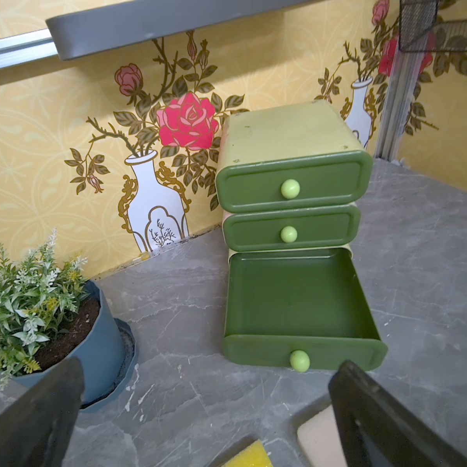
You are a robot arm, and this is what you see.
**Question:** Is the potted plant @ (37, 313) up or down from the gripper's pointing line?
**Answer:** down

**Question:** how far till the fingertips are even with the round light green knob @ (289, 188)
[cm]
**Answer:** about 25.8 cm

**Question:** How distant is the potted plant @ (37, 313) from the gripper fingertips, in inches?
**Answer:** about 10.5 in

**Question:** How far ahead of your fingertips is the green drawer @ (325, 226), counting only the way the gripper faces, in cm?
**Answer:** about 26.1 cm

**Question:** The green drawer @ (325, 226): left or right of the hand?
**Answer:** right

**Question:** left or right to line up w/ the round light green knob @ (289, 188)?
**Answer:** right

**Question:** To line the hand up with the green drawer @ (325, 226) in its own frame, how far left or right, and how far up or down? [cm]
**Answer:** 17.1 cm right and 7.5 cm down

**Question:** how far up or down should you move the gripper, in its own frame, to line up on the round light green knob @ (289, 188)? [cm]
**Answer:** 2.3 cm down

